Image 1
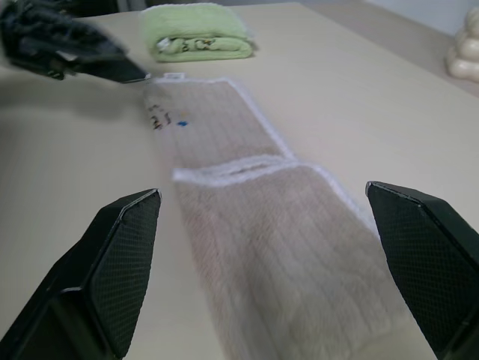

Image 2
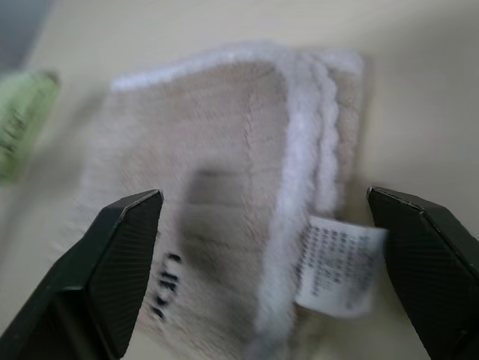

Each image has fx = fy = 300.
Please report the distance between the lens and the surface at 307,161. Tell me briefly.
10.1 cm from the camera.
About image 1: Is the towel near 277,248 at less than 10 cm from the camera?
no
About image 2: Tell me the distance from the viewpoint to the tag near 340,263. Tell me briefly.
Close to 8.7 cm.
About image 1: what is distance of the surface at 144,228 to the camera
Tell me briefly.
Roughly 8.5 cm.
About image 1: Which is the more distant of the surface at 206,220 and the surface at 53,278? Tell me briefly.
The surface at 206,220, I'd say.
